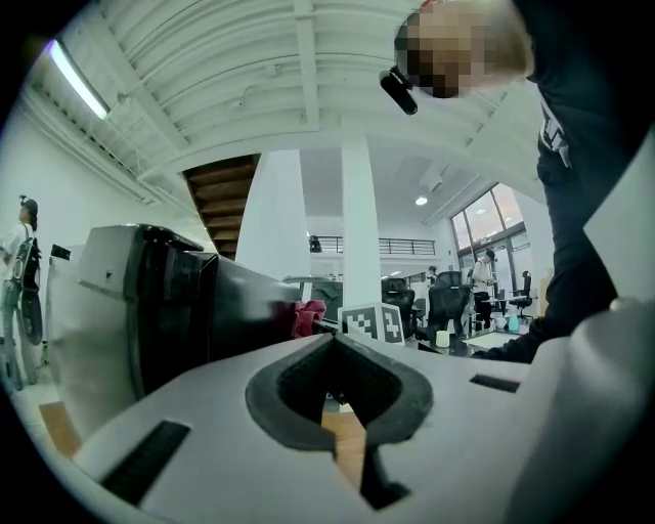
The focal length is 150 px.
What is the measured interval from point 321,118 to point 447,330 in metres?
2.662

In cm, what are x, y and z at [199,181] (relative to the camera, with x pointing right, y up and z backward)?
(-204.9, 118.3, -181.8)

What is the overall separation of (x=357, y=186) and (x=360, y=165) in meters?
0.236

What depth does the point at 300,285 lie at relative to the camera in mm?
1403

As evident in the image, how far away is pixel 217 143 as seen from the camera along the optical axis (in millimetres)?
1259

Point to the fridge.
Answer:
(173, 306)

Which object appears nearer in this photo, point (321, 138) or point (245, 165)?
point (321, 138)

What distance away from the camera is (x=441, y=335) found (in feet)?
2.726

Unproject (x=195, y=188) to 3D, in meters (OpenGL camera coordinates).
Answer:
(-2.187, 1.117, -1.903)

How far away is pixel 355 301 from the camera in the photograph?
0.880 metres

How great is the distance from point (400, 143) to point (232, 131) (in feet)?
6.166

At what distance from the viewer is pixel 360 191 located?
1.061 m

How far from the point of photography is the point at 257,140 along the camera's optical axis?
133.1 centimetres

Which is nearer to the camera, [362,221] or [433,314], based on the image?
[362,221]

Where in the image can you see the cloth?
[304, 315]

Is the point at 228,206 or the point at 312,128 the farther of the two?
the point at 228,206

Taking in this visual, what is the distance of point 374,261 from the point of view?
3.075 feet

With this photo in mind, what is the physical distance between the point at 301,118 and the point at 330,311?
200.4cm

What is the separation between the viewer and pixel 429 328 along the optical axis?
4.861 feet
